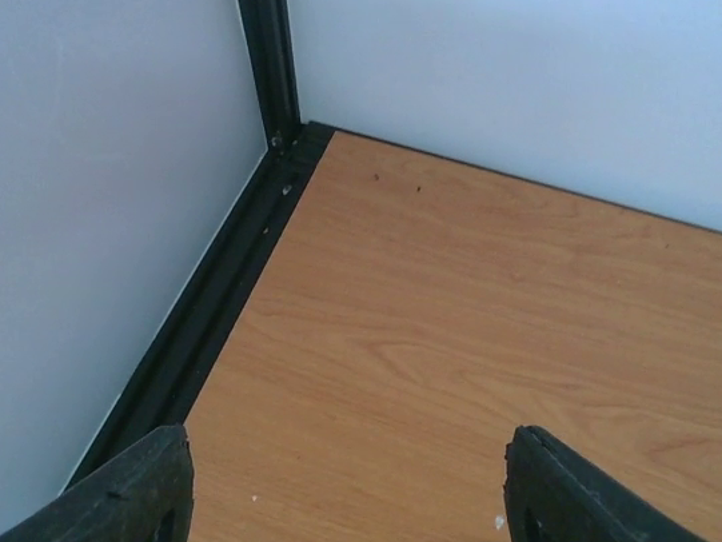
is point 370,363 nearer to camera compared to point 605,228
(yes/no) Yes.
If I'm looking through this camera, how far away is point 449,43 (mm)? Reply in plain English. Roughly 410 mm.
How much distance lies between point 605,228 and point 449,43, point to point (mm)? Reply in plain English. Roughly 207 mm.
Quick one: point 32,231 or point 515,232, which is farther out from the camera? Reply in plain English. Point 515,232 is the farther one.
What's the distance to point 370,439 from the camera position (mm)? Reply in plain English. 365 mm from the camera.
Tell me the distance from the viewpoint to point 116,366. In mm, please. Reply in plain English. It's roughly 405 mm from the lens.
